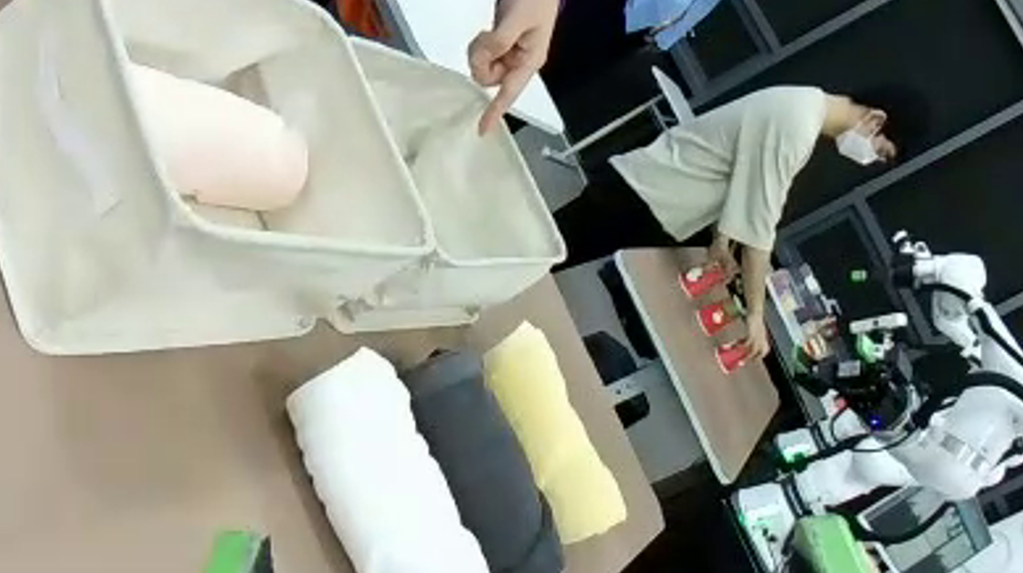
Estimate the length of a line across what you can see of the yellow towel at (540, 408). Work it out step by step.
Real size ≈ 20.7 cm
Opposite edges: (508, 339), (599, 532)
Size in the image = sqrt((599 - 508)^2 + (532 - 339)^2) = 213 px
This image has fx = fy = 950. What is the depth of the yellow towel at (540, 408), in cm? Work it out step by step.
Depth = focal length * real size / size in the image = 950 * 20.7 / 213 = 92.3 cm
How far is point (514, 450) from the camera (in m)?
0.78
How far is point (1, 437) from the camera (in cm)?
43.7
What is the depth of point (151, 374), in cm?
55.9
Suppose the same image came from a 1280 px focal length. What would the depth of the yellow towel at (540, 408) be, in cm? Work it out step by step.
Depth = focal length * real size / size in the image = 1280 * 20.7 / 213 = 124.4 cm
